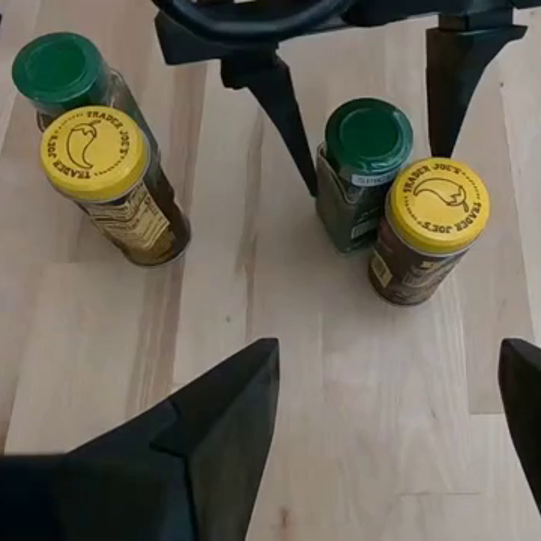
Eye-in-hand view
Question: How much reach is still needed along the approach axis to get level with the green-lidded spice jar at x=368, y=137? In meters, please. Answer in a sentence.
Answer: The remaining forward travel before the fingers are even with the green-lidded spice jar at x=368, y=137 is 0.157m.

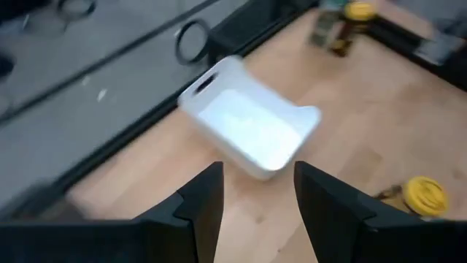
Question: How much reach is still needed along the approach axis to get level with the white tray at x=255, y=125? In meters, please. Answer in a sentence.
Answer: The remaining forward travel before the fingers are even with the white tray at x=255, y=125 is 0.329m.

